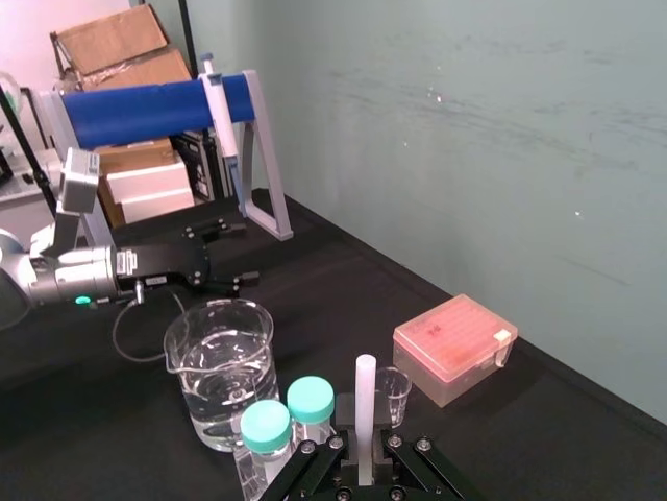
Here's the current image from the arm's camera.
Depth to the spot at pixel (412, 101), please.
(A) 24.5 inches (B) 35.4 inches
(B) 35.4 inches
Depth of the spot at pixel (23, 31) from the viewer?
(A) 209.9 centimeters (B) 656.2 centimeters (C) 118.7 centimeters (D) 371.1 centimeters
(A) 209.9 centimeters
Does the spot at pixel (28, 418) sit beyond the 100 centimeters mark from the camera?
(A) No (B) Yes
(A) No
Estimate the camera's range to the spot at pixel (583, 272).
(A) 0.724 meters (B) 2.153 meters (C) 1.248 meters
(A) 0.724 meters
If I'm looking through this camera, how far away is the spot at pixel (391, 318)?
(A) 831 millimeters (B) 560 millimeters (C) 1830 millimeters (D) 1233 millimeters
(B) 560 millimeters
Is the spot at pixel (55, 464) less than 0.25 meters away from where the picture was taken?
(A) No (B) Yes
(A) No
